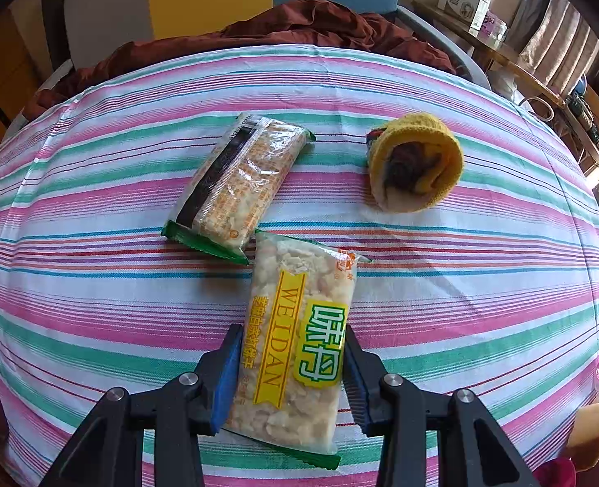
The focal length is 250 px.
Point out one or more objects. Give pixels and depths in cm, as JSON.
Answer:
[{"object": "weidan snack packet", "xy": [295, 347], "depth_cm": 9.8}, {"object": "striped tablecloth", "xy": [460, 314], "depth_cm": 12.7}]

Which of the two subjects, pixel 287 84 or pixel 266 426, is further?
pixel 287 84

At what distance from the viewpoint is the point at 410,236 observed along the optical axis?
14.6cm

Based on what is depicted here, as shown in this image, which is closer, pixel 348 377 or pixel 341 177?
pixel 348 377

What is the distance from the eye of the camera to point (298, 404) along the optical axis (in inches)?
3.48

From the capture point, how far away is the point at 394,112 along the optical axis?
0.197 meters

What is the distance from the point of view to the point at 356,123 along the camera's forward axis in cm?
18.5

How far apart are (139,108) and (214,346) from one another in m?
0.234

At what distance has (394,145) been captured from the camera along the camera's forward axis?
11.4 cm

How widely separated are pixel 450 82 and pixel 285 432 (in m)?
0.399

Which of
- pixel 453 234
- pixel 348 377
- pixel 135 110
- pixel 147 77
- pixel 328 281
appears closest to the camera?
pixel 348 377

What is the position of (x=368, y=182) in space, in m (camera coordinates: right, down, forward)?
(0.046, -0.041, 0.161)

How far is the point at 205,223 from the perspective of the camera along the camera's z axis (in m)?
0.123

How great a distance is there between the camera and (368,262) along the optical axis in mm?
138

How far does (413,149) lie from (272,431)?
145 mm

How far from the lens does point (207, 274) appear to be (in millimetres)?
129

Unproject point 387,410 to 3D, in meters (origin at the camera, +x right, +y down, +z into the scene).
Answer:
(0.029, 0.052, 0.064)

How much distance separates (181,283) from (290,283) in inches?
2.46
